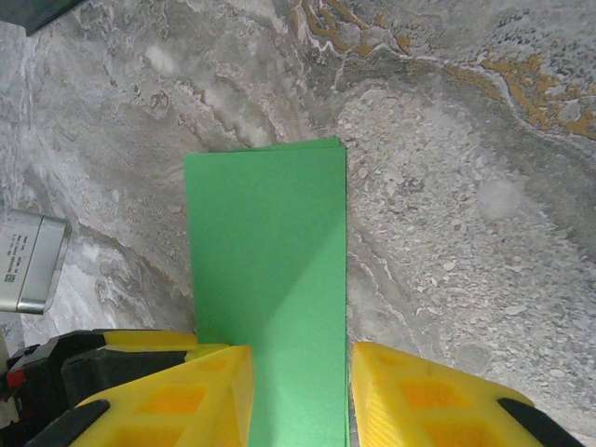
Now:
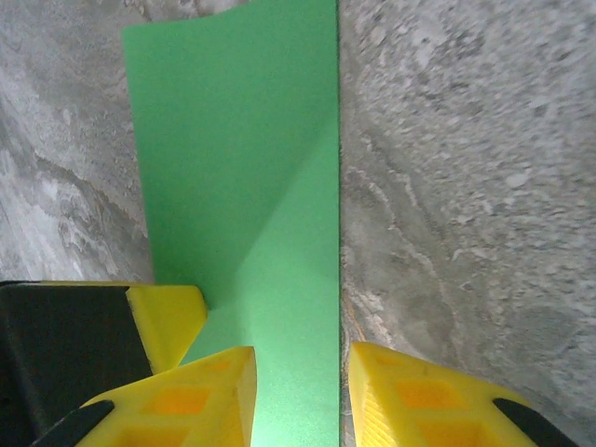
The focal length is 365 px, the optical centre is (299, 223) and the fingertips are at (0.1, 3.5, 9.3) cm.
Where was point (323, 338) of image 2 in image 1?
[333, 383]
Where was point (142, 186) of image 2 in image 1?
[190, 260]
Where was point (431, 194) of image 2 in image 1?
[400, 272]
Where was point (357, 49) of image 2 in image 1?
[350, 179]
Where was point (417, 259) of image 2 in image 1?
[394, 314]
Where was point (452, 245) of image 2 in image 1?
[415, 305]
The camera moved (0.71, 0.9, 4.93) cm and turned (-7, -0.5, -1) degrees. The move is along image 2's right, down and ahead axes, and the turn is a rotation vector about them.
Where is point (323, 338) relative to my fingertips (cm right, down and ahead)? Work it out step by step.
Match in image 1: (333, 383)
Lens distortion: small
Corrected for the turn = (333, 383) rotated by (7, 0.5, 1) degrees = (332, 333)
Parallax in x = 332 - 323 = 9 px, too small to triangulate
Depth by eye ≈ 11.9 cm
Right of the camera = (x - centre x) * depth / focal length = (323 - 299) * 11.9 / 365 = 0.8 cm
Down from the camera = (y - centre y) * depth / focal length = (338 - 223) * 11.9 / 365 = 3.7 cm
From the fingertips = (right, down, depth) - fingertips = (0.8, 3.7, 11.9) - (0.1, 3.5, 9.3) = (0.7, 0.2, 2.6) cm
Is that point where the fingertips would close? no
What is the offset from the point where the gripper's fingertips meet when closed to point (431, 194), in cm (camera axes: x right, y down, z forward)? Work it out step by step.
Match in image 1: (400, 272)
Lens distortion: small
Corrected for the turn = (400, 272) rotated by (7, 0.5, 1) degrees = (402, 229)
Parallax in y = 229 - 194 = 35 px
Pixels from centre = 229 - 223 = 6 px
Depth = (focal length * move down - pixels from centre * move ahead) / parallax = (365 * 0.9 - 6 * 4.93) / 35 = (328.5 - 29.58) / 35 = 298.92 / 35 = 8.5 cm
Right of the camera = (x - centre x) * depth / focal length = (431 - 299) * 8.5 / 365 = 3.1 cm
Down from the camera = (y - centre y) * depth / focal length = (194 - 223) * 8.5 / 365 = -0.7 cm
From the fingertips = (right, down, depth) - fingertips = (3.1, -0.7, 8.5) - (0.1, 3.5, 9.3) = (3.0, -4.2, -0.8) cm
Is that point where the fingertips would close? no
